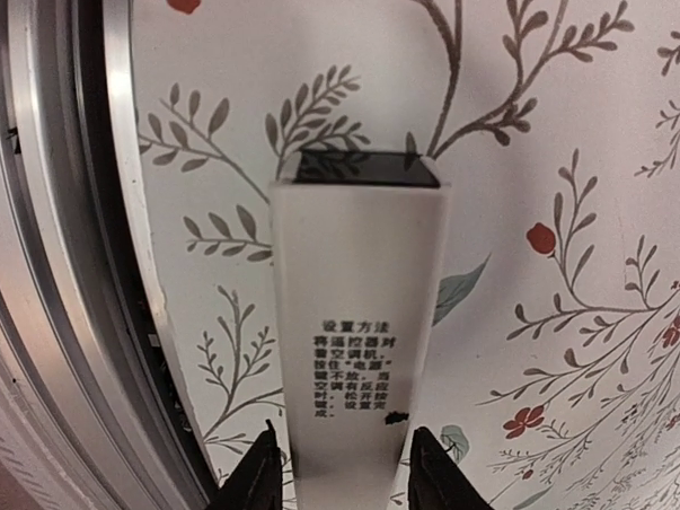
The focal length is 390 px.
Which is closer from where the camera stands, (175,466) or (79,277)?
(79,277)

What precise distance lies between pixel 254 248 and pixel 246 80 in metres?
0.04

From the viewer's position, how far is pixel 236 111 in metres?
0.08

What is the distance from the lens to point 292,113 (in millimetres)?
77

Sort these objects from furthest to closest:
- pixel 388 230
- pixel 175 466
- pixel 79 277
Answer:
1. pixel 175 466
2. pixel 79 277
3. pixel 388 230

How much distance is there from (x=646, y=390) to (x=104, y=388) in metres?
0.22

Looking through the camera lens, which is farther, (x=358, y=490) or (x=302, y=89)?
(x=358, y=490)

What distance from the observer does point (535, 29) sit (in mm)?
69

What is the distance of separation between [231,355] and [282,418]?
30 mm

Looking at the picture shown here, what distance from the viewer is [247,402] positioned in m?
0.12

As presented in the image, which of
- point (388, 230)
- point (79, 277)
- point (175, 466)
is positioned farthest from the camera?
point (175, 466)

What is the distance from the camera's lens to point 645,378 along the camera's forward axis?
0.12 m

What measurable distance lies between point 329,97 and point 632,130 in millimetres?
80

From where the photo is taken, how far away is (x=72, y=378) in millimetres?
111

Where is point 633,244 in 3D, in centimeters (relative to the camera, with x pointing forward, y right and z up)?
(9.4, 8.9, 0.3)

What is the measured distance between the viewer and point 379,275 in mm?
66

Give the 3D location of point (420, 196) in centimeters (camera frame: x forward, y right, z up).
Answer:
(6.0, 1.3, 0.9)

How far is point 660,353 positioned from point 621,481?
0.410 feet

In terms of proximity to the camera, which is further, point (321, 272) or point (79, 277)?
point (79, 277)

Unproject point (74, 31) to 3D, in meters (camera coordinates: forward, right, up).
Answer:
(0.071, -0.069, 0.058)

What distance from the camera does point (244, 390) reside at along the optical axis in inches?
4.44

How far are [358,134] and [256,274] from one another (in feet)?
0.14

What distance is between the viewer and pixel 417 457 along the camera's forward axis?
8.6 centimetres
